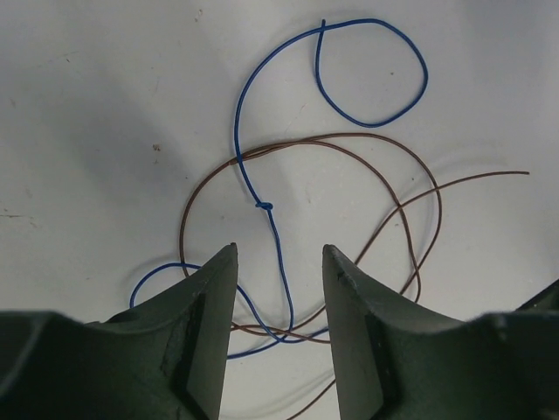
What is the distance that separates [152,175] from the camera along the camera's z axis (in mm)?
162

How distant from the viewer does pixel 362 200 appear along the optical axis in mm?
199

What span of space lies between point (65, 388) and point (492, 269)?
278mm

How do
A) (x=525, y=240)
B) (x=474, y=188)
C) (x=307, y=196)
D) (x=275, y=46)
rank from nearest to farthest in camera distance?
(x=275, y=46)
(x=307, y=196)
(x=474, y=188)
(x=525, y=240)

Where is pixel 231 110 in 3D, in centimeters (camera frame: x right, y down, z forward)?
(-2.4, -4.9, 16.3)

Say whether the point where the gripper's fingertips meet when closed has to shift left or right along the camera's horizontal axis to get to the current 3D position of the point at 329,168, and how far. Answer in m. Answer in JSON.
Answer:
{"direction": "right", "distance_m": 0.028}

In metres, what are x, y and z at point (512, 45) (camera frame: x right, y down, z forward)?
(0.134, -0.097, 0.197)

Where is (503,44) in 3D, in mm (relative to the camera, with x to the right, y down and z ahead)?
(127, -97, 195)

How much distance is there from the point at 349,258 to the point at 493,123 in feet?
0.40

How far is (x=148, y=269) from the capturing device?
0.574 feet

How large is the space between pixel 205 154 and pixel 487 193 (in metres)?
0.18

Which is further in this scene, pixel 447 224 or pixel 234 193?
pixel 447 224

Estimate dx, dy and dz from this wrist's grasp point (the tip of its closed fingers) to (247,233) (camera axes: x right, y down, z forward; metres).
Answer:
(-0.017, -0.007, 0.035)

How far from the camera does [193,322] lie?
79 mm

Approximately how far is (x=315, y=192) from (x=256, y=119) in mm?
51

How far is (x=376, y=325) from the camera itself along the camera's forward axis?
0.225 feet

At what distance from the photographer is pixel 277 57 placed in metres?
0.16

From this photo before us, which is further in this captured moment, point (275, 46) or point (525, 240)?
point (525, 240)

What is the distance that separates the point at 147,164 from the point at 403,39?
5.68 inches

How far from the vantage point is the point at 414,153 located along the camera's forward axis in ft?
0.66

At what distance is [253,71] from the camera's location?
16.0cm

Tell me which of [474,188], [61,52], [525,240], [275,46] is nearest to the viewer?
[61,52]

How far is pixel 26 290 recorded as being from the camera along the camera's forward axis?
16.1 centimetres

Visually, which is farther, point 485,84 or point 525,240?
point 525,240

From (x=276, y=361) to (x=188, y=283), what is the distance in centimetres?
14.0

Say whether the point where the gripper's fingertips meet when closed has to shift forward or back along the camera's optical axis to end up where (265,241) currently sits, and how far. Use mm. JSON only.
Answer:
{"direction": "forward", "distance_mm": 40}

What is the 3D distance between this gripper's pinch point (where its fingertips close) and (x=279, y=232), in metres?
0.04
